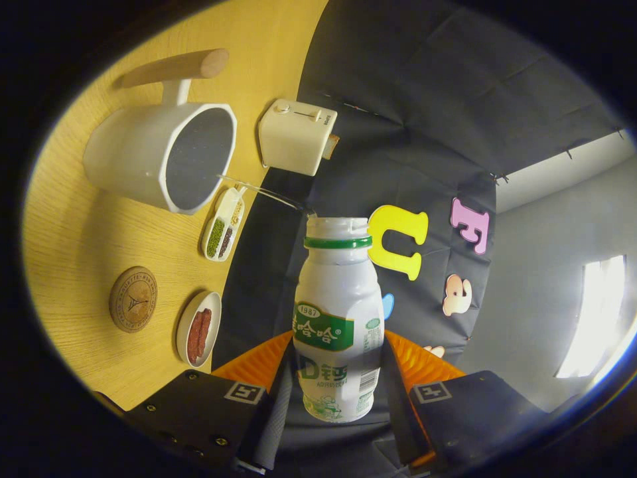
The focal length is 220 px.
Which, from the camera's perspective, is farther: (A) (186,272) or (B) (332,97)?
(B) (332,97)

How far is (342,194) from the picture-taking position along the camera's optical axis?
1037mm

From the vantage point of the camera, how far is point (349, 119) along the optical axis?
1.09 meters

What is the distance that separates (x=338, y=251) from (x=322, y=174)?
1.00 meters

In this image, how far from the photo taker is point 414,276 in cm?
100.7

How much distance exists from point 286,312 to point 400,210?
813 millimetres

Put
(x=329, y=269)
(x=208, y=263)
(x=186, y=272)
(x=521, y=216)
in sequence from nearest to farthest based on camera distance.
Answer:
1. (x=329, y=269)
2. (x=186, y=272)
3. (x=208, y=263)
4. (x=521, y=216)

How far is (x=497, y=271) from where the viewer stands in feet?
6.07

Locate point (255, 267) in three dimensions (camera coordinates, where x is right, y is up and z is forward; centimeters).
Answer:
(-26.7, -13.6, 87.9)

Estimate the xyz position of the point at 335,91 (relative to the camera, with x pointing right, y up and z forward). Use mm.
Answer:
(64, 952, 955)

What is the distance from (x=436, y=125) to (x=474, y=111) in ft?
0.95

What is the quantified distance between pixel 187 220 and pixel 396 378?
0.41 m

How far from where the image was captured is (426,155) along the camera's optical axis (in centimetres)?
119.8

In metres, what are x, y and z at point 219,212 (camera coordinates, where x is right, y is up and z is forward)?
(-0.246, 0.077, 0.495)

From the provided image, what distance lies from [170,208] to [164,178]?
2.5cm

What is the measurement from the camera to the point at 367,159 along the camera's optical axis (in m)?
1.11

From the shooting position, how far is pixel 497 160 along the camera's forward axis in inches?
44.28

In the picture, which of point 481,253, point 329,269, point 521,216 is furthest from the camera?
point 521,216

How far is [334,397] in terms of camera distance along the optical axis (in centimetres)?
10.0

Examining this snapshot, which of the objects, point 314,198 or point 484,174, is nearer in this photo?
point 314,198

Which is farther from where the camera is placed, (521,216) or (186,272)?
(521,216)

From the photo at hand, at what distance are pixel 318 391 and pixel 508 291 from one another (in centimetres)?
259.0

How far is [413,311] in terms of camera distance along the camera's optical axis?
3.138 ft
